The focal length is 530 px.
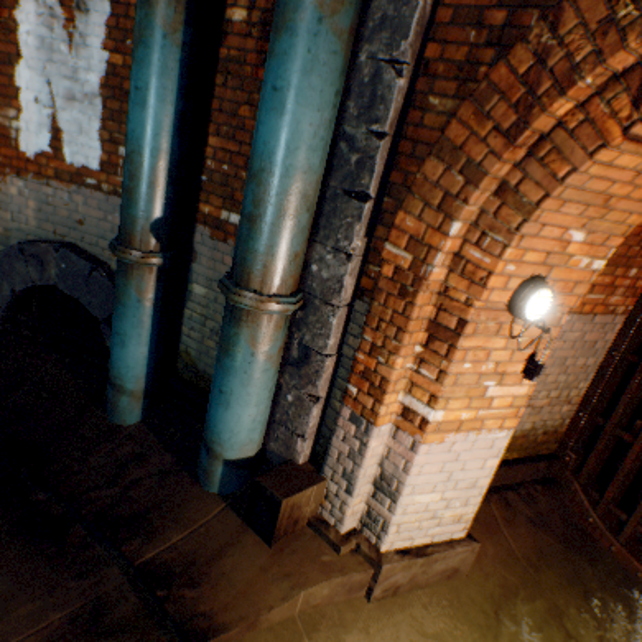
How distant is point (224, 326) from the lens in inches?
157

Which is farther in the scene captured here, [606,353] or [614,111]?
[606,353]

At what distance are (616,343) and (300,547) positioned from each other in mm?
3702

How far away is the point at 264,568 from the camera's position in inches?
149

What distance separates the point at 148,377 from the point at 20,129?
9.06ft

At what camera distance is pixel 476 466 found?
4095mm

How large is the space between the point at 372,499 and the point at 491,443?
0.99 m

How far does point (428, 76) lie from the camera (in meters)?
3.40

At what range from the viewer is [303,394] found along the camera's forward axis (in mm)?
4099

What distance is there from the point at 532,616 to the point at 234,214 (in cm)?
418

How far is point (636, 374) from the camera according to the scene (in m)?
5.34

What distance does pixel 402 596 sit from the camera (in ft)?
13.7

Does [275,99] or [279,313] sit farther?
[279,313]

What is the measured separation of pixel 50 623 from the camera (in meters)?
3.15

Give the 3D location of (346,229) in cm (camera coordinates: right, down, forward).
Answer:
(16, -61, 367)

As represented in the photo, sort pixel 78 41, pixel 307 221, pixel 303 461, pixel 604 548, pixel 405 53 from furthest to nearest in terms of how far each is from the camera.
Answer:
1. pixel 604 548
2. pixel 78 41
3. pixel 303 461
4. pixel 307 221
5. pixel 405 53

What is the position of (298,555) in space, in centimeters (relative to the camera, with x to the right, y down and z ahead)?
(-18, 179, 388)

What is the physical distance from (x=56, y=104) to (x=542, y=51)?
13.7 feet

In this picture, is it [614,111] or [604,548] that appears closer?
[614,111]

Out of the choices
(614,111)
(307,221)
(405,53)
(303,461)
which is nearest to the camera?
(614,111)

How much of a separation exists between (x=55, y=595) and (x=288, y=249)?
2876mm

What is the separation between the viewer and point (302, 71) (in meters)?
3.26

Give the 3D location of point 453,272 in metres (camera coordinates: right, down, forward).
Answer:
(0.80, -0.29, 3.40)
